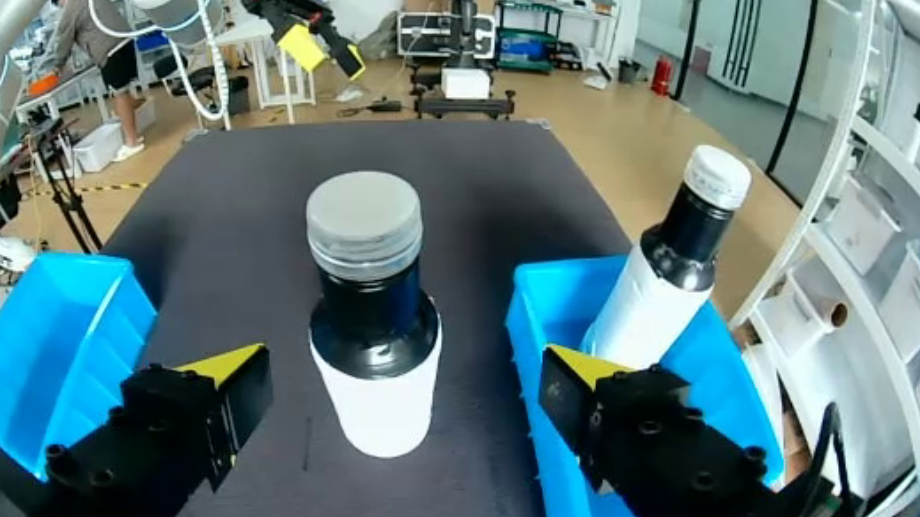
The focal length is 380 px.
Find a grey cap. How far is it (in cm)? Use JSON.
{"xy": [362, 215], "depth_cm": 12.2}
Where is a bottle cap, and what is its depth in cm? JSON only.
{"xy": [717, 177], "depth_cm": 15.1}
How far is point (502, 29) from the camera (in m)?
3.505
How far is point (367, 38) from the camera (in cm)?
372.4
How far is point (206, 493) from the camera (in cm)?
18.2
